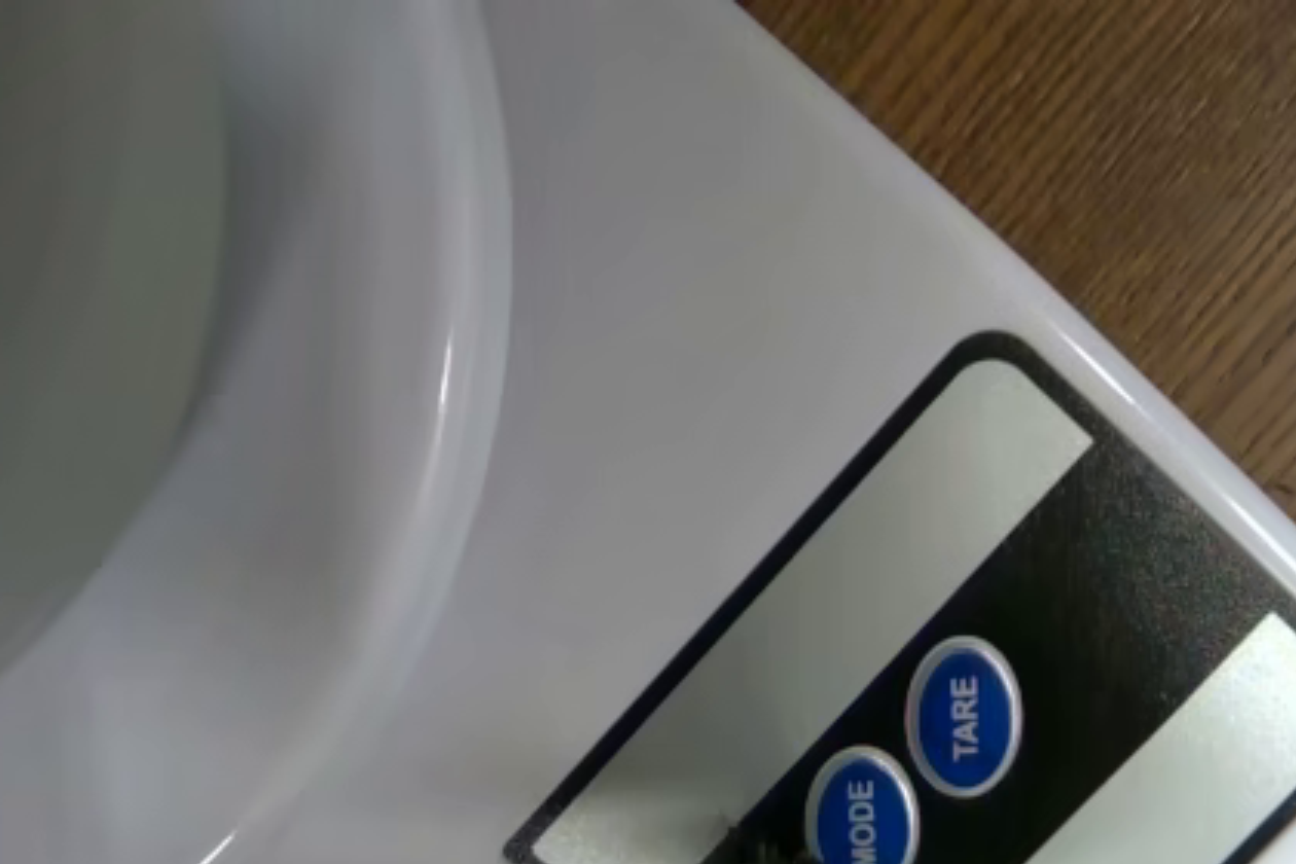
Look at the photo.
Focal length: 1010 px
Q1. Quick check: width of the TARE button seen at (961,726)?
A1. Around 11 millimetres

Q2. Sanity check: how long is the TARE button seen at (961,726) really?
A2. Around 16 millimetres

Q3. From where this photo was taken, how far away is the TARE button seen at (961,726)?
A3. Around 96 millimetres

